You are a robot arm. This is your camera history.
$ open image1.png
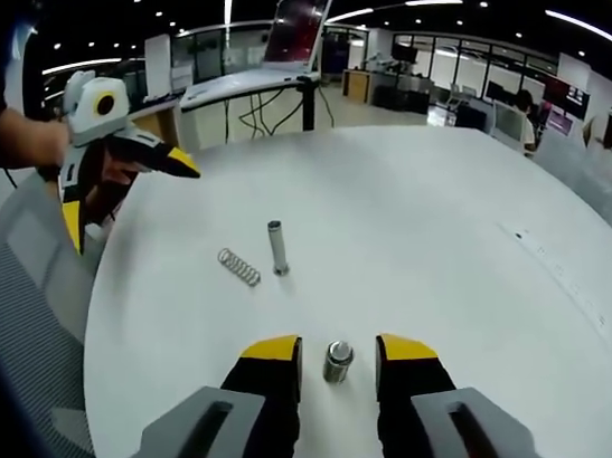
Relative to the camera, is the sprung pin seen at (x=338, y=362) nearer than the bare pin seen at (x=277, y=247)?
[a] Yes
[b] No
[a]
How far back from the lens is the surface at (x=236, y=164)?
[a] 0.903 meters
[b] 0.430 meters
[b]
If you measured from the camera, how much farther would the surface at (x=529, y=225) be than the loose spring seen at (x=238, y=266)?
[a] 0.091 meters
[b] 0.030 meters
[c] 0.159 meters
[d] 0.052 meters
[d]
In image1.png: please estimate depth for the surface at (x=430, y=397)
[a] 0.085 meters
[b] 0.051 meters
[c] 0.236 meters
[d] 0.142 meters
[b]
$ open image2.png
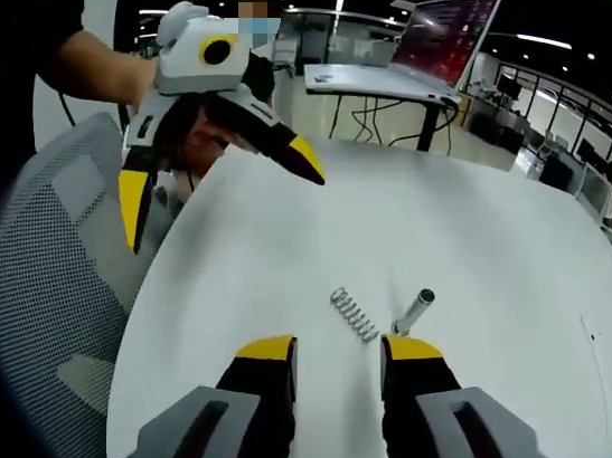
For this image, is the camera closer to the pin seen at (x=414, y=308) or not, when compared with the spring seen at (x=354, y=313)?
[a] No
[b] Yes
[b]
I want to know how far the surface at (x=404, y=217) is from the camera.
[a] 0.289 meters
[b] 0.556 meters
[a]
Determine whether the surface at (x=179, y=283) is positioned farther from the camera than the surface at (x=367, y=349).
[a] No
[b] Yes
[b]
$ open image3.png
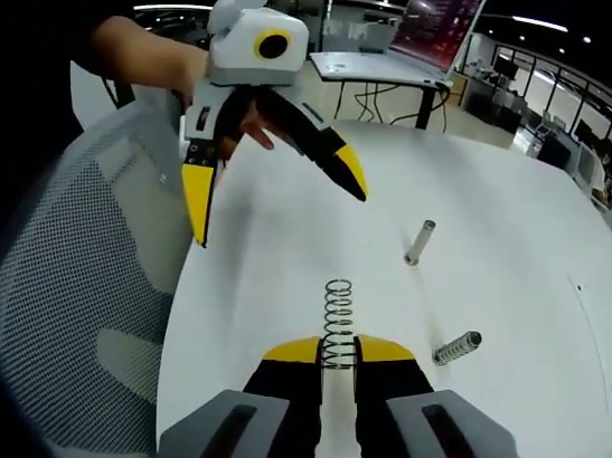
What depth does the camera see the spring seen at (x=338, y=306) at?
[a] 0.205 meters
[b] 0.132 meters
[a]
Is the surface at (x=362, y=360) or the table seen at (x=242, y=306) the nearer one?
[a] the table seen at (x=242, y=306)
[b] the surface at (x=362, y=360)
[b]
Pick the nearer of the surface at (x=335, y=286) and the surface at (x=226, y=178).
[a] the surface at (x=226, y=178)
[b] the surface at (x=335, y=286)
[b]
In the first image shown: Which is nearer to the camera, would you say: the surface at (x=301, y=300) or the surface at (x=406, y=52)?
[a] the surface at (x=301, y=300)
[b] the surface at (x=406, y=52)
[a]
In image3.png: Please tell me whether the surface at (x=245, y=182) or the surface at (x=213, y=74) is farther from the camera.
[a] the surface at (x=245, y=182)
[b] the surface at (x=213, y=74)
[a]
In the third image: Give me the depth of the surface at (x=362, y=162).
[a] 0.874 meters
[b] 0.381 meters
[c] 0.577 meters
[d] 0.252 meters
[b]
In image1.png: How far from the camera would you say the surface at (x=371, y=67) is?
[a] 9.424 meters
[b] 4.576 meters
[b]
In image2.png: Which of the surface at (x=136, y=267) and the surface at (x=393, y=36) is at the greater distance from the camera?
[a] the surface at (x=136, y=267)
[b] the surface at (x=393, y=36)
[b]
